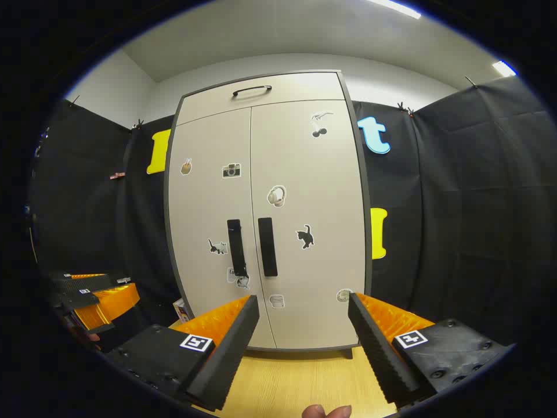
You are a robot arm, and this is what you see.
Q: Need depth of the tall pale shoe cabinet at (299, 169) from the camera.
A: 37.8 centimeters
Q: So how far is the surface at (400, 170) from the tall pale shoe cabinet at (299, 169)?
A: 71.3 centimeters
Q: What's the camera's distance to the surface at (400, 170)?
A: 74.6 centimeters
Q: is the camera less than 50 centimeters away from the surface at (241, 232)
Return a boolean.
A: true
